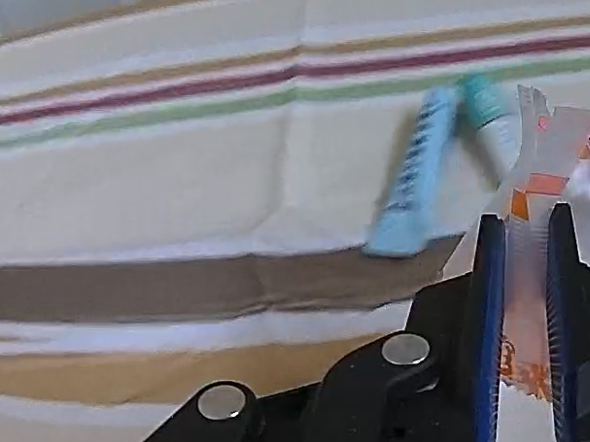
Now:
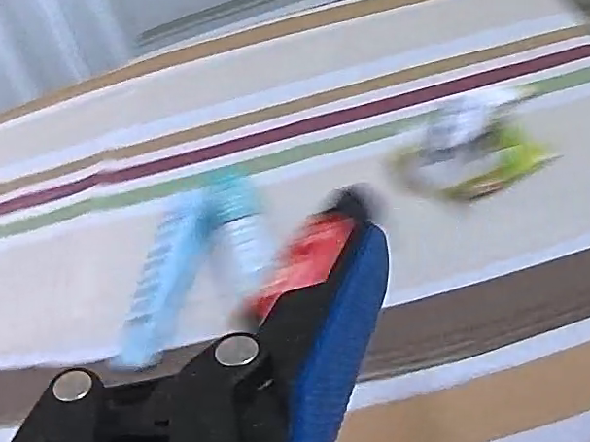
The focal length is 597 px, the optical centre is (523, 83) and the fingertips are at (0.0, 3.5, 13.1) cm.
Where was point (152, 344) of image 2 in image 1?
[414, 232]
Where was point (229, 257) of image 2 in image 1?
[494, 153]
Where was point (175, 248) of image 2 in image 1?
[432, 139]
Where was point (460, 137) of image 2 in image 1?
out of view
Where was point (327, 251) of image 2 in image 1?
out of view
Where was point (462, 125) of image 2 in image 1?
out of view
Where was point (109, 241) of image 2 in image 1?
[327, 131]
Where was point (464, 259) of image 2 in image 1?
out of view
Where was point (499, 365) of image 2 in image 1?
out of view
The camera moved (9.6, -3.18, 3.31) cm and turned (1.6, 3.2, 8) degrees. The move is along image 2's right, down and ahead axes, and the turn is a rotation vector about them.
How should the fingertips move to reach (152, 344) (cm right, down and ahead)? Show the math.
Match in image 1: (414, 232)
Lens distortion: too large to triangulate
Depth: about 17.8 cm
Right of the camera: about -14.1 cm
Down from the camera: about 9.9 cm
Offset = (right, down, depth) - fingertips = (-14.1, 9.9, 17.8) - (0.0, 3.5, 13.1) = (-14.1, 6.4, 4.7) cm
Is that point where the fingertips would close? no
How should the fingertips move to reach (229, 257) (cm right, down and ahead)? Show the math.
Match in image 1: (494, 153)
Lens distortion: too large to triangulate
Depth: about 21.2 cm
Right of the camera: about -11.8 cm
Down from the camera: about 7.0 cm
Offset = (right, down, depth) - fingertips = (-11.8, 7.0, 21.2) - (0.0, 3.5, 13.1) = (-11.8, 3.5, 8.1) cm
Is that point where the fingertips would close? no
